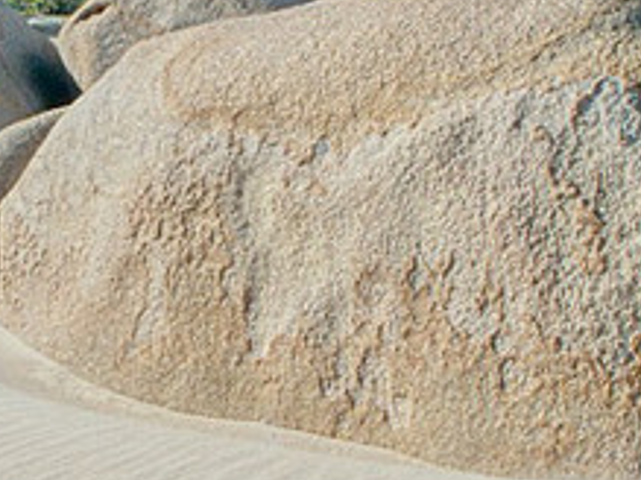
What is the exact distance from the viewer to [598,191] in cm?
423

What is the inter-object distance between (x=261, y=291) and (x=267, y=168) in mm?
387

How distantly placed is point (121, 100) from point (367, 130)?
1.37m

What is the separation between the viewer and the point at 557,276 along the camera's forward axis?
13.8 feet

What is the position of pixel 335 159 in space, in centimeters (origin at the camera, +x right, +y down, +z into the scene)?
(2, -23, 478)

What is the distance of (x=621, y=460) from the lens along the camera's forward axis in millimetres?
4032

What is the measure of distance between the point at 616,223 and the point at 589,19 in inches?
25.5

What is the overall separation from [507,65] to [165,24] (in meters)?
7.46

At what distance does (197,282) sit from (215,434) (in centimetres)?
61

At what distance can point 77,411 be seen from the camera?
499cm

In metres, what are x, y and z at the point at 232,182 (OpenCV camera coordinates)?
(-0.28, -0.18, 5.04)

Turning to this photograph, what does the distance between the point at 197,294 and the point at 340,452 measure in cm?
88

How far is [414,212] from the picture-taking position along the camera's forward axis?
4.51 meters

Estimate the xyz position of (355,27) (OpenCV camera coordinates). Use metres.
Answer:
(0.08, -0.64, 5.02)

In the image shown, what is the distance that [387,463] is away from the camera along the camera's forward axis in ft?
13.9

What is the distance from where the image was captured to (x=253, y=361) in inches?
190

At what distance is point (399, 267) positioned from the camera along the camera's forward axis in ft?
14.7

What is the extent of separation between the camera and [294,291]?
475cm
